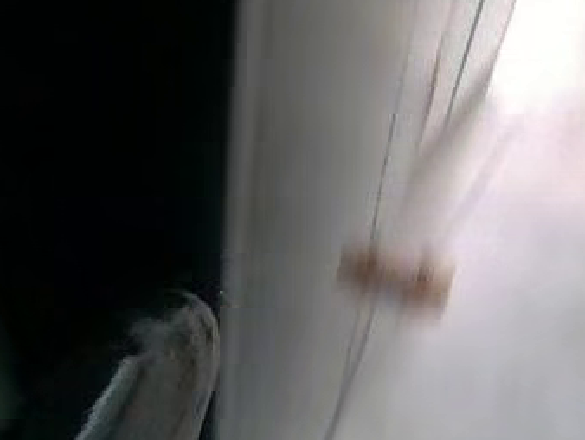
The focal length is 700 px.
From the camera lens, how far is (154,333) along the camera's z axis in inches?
3.34

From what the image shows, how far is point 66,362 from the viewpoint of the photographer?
78mm

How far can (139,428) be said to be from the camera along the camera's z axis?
7.4 cm

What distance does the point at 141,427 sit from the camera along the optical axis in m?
0.074

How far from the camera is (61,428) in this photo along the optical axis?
6.8 cm

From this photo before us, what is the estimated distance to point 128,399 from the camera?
0.242 feet

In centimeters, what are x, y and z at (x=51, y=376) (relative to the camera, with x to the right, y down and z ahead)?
(-2.5, 1.7, 7.6)

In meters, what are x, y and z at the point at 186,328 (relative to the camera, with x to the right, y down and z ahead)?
(-0.014, 0.014, 0.092)

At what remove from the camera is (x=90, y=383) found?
2.89 inches

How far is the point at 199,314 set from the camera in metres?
0.099

